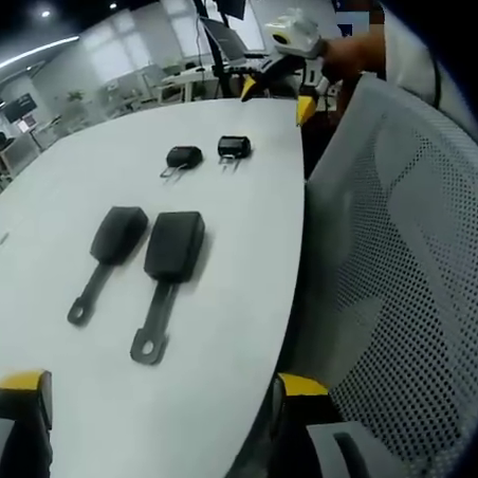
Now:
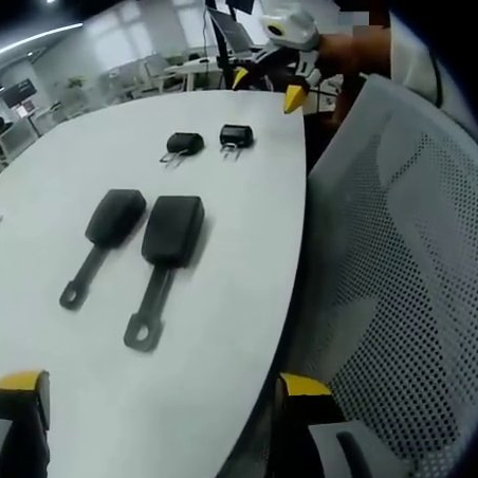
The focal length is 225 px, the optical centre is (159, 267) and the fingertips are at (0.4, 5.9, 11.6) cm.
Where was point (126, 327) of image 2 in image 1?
[132, 342]
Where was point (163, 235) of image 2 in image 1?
[165, 251]
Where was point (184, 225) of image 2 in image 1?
[185, 241]
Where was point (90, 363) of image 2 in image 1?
[98, 376]
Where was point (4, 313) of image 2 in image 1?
[13, 328]
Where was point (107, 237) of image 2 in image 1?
[111, 254]
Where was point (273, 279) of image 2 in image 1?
[273, 291]
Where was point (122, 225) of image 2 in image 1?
[125, 242]
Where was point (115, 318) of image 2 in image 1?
[121, 334]
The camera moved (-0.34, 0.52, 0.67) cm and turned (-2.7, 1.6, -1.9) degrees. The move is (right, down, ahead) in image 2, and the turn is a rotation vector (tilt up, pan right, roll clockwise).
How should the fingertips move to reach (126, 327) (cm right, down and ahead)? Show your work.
Match in image 1: (132, 342)
Lens distortion: small
With the camera's turn undone = (132, 342) rotated by (2.7, -1.6, 1.9) degrees = (124, 330)
Shift in y = 330 − 327 = 3 px, too small to triangulate
Depth by eye ≈ 19.0 cm
Right of the camera ≈ -2.9 cm
Down from the camera ≈ 5.3 cm
Offset = (right, down, depth) − fingertips = (-2.9, 5.3, 19.0) − (0.4, 5.9, 11.6) = (-3.3, -0.6, 7.4) cm
Between the fingers? no
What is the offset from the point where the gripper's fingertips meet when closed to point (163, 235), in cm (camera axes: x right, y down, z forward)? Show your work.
Match in image 1: (165, 251)
Lens distortion: small
With the camera's turn undone = (165, 251) rotated by (2.7, -1.6, 1.9) degrees = (159, 240)
Shift in y = 240 − 235 = 5 px, too small to triangulate
Depth by eye ≈ 21.1 cm
Right of the camera = (x − centre x) × depth / focal length = (163 − 159) × 21.1 / 225 = 0.4 cm
Down from the camera = (y − centre y) × depth / focal length = (235 − 267) × 21.1 / 225 = -3.0 cm
Offset = (right, down, depth) − fingertips = (0.4, -3.0, 21.1) − (0.4, 5.9, 11.6) = (0.0, -8.9, 9.5) cm
Between the fingers? no
